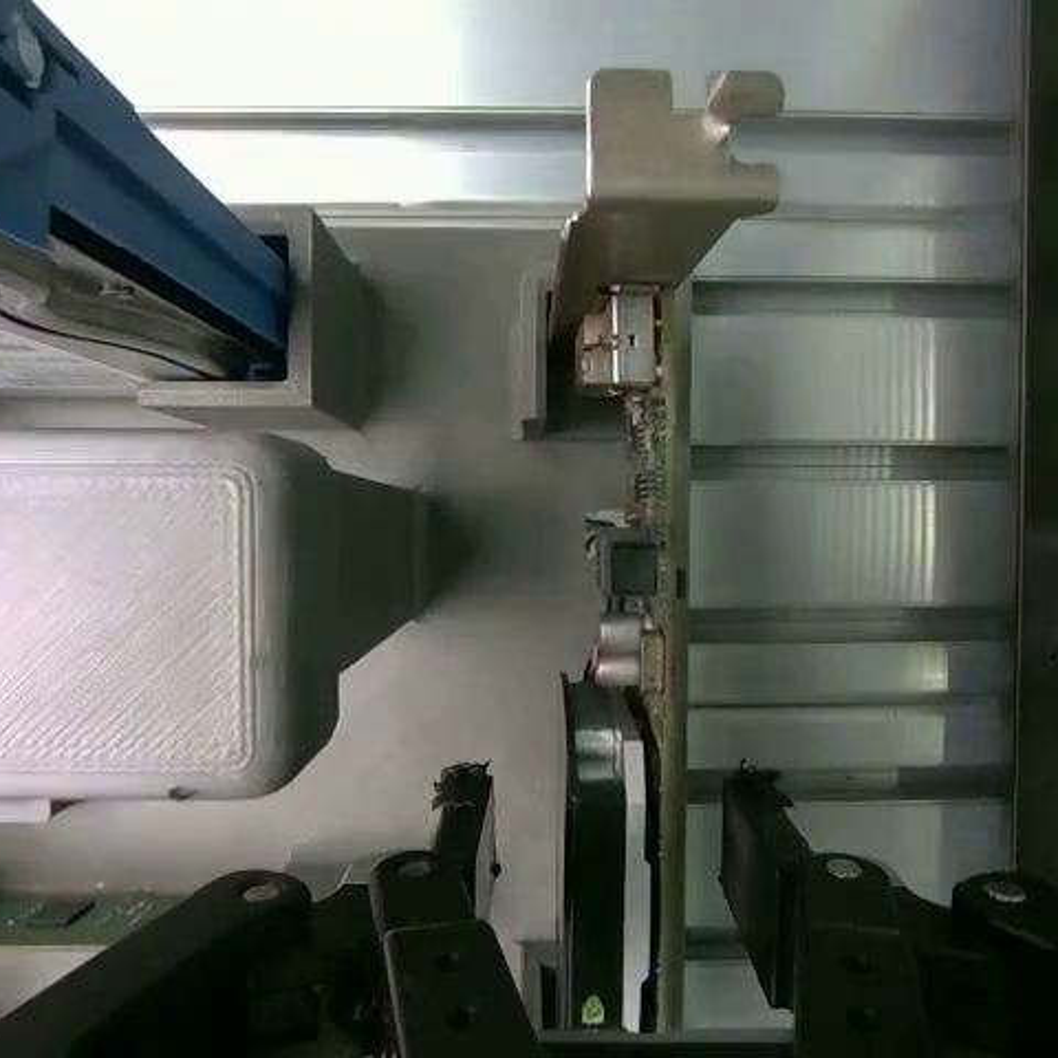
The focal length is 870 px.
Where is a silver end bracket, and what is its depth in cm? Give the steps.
Position in the image: (631, 199)
Endpoints: (584, 198), (753, 217)
Size in pixels = √((753 - 584)² + (217 - 198)²) = 170 px
Physical size ≈ 1.7 cm
Distance from the camera = focal length · physical size / size in pixels = 870 · 1.7 / 170 = 8.7 cm
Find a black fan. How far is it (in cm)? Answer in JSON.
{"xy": [602, 862], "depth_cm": 13.0}
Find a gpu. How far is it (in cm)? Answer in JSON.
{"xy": [646, 494], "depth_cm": 13.6}
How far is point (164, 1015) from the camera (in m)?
0.078
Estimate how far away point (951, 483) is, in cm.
20.9
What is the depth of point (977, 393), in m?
0.208
